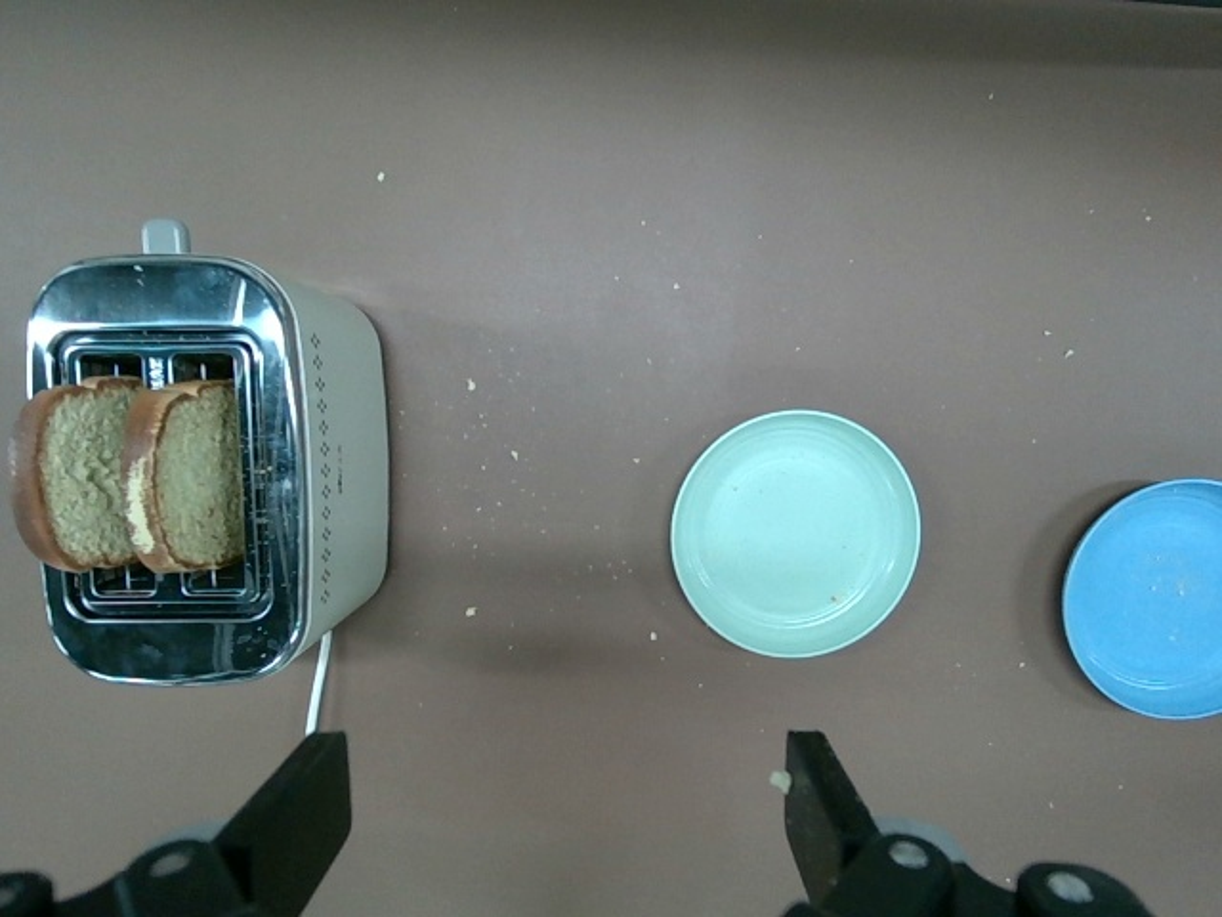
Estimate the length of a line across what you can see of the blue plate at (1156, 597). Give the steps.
Real span ≈ 18.4 cm
Edges: (1140, 490), (1140, 713)
Span in the image = 713 - 490 = 223 px
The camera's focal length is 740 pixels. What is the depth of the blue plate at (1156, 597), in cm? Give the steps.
Depth = focal length · real span / span in the image = 740 · 18.4 / 223 = 61.1 cm
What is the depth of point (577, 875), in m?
0.629
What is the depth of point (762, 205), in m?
0.581
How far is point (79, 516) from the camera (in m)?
0.388
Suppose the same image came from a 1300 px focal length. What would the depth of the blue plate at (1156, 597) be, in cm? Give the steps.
Depth = focal length · real span / span in the image = 1300 · 18.4 / 223 = 107.3 cm
